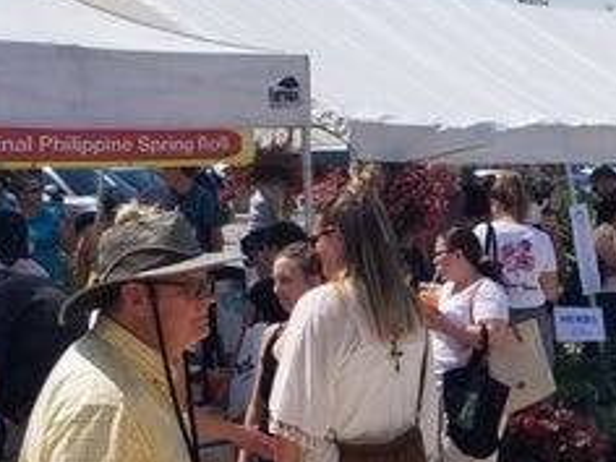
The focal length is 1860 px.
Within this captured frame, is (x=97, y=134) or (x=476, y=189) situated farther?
(x=476, y=189)

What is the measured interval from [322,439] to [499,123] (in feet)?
19.8

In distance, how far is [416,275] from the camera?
1157 centimetres

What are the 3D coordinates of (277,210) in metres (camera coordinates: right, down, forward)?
(-0.20, -0.14, 12.63)

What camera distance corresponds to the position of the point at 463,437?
280 inches

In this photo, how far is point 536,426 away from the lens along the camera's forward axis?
348 inches

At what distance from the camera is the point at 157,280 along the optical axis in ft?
11.3

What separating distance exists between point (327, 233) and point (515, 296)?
391cm

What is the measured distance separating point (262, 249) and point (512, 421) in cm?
172

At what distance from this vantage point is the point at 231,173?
13.6 metres

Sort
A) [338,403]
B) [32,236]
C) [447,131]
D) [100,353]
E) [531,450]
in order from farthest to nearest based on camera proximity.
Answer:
[32,236] → [447,131] → [531,450] → [338,403] → [100,353]

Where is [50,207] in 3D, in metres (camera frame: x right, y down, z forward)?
(-1.81, -0.17, 13.36)

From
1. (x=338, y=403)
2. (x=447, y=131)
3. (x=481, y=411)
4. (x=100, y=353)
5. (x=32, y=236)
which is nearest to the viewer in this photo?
(x=100, y=353)

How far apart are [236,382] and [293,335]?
231 centimetres

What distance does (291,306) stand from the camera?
6649mm

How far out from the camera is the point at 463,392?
23.8 feet

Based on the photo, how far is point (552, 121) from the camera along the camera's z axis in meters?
11.7

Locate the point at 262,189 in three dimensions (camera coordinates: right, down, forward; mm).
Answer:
(-303, -280, 12530)

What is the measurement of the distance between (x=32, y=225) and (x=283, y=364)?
304 inches

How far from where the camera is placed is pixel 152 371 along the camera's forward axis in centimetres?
343

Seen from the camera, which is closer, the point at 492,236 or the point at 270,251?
the point at 270,251

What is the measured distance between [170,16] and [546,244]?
303 centimetres

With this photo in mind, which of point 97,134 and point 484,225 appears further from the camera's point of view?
point 484,225
